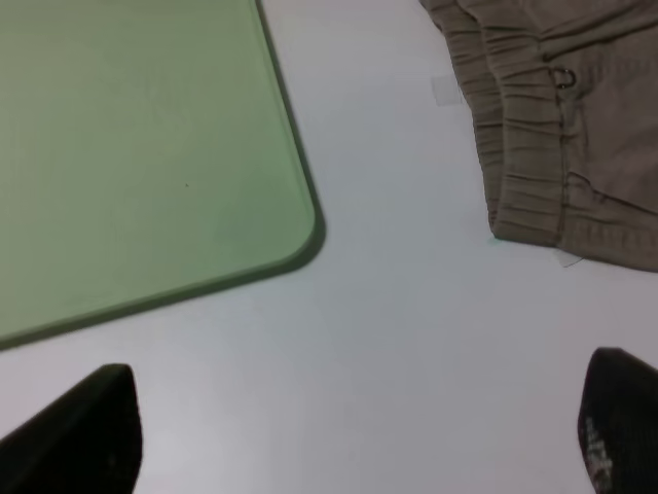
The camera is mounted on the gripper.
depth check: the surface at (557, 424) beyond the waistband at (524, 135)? No.
